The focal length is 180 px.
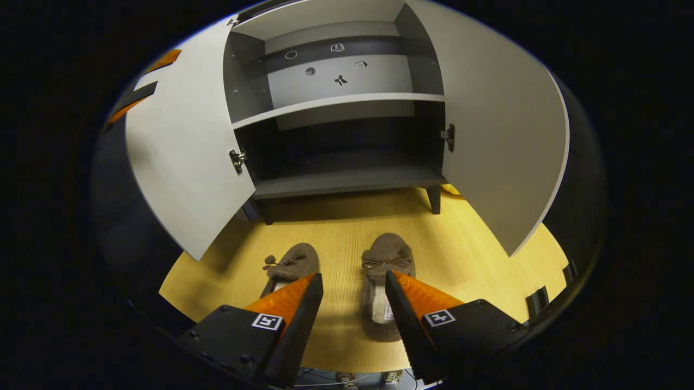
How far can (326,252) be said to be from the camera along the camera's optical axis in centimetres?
36.7

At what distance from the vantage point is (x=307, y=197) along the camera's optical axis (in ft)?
1.898

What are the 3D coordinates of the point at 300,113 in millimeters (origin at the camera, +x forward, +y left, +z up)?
(532, 172, 351)

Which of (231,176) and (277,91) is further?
(277,91)

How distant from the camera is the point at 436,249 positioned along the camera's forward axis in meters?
0.321

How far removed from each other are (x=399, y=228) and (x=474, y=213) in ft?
0.765

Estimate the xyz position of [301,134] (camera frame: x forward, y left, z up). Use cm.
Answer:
(58.4, 17.2, 27.3)

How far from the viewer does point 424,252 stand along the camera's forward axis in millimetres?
323

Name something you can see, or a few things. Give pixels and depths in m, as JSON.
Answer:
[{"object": "dark bottom shelf", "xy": [347, 178], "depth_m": 0.387}]

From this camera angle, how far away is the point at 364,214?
1.528 ft

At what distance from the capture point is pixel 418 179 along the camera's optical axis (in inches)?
13.65

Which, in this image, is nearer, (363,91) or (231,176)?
(231,176)

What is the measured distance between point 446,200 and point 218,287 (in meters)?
0.687

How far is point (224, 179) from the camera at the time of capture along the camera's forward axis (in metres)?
0.287

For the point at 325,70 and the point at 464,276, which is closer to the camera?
the point at 464,276

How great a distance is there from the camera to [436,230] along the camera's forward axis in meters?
0.369

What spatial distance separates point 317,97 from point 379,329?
2.292ft

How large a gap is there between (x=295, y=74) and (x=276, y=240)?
602 mm
